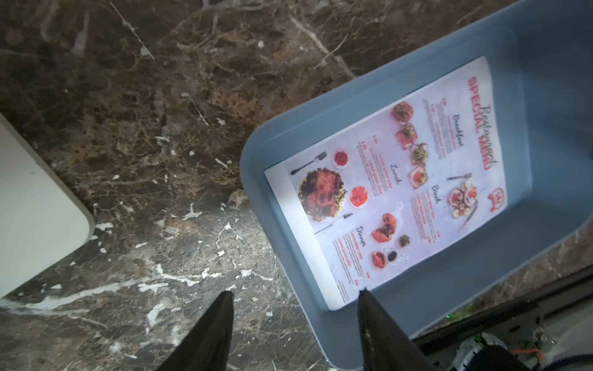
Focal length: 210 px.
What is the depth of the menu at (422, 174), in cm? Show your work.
Real span ≈ 20.8 cm
Endpoints: (297, 241), (498, 135)
Span in pixels = √((498 - 297)² + (241 - 135)²) = 227 px
Depth = focal length × real span / span in pixels = 210 × 20.8 / 227 = 19.2 cm
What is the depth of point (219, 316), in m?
0.078
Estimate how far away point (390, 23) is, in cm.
15.9
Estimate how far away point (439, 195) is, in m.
0.189
